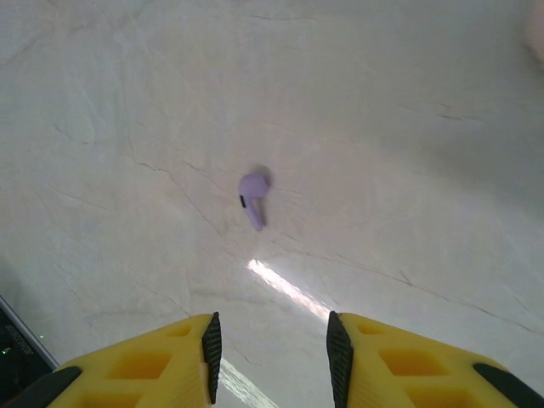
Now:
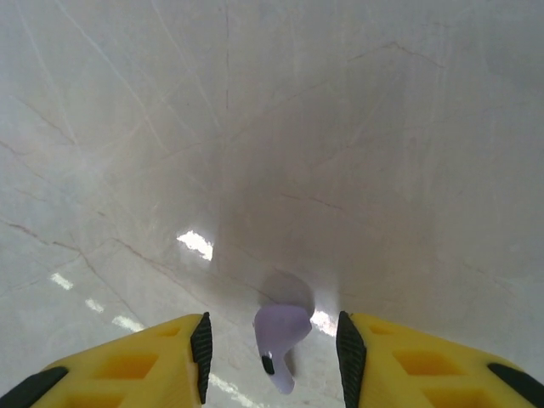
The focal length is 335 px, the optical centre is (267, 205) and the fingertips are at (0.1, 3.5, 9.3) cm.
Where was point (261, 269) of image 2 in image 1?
[245, 162]
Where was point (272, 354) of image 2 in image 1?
[243, 193]
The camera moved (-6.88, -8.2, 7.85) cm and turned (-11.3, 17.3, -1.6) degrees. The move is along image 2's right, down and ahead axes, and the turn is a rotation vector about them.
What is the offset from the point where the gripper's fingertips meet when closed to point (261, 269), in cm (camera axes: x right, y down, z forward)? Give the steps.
In image 1: (245, 162)
Lens distortion: small
Without the rotation = (245, 162) rotated by (11.3, -17.3, 1.6) degrees = (136, 84)
Disparity in y = 84 − 269 = -185 px
Pixels from centre = 84 − 205 = -121 px
Depth = (focal length × move down − pixels from centre × move ahead) ÷ disparity = (335 × (-8.2) − (-121) × 7.85) ÷ (-185) = (-2747 − (-949.85)) ÷ (-185) = -1797.15 ÷ (-185) = 9.7 cm
Right of the camera = (x − centre x) × depth ÷ focal length = (261 − 267) × 9.7 ÷ 335 = -0.2 cm
Down from the camera = (y − centre y) × depth ÷ focal length = (269 − 205) × 9.7 ÷ 335 = 1.9 cm
From the fingertips = (right, down, depth) − fingertips = (-0.2, 1.9, 9.7) − (0.1, 3.5, 9.3) = (-0.3, -1.6, 0.4) cm
If I closed now, would that point be between the fingertips? maybe
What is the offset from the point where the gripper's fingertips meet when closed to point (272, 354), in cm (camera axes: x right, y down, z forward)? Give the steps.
In image 1: (243, 193)
Lens distortion: small
Without the rotation = (243, 193) rotated by (11.3, -17.3, 1.6) degrees = (134, 119)
Disparity in y = 119 − 354 = -235 px
Pixels from centre = 119 − 205 = -86 px
Depth = (focal length × move down − pixels from centre × move ahead) ÷ disparity = (335 × (-8.2) − (-86) × 7.85) ÷ (-235) = (-2747 − (-675.1)) ÷ (-235) = -2071.9 ÷ (-235) = 8.8 cm
Right of the camera = (x − centre x) × depth ÷ focal length = (272 − 267) × 8.8 ÷ 335 = 0.1 cm
Down from the camera = (y − centre y) × depth ÷ focal length = (354 − 205) × 8.8 ÷ 335 = 3.9 cm
From the fingertips = (right, down, depth) − fingertips = (0.1, 3.9, 8.8) − (0.1, 3.5, 9.3) = (0.0, 0.4, -0.5) cm
If I closed now, would that point be between the fingertips? yes
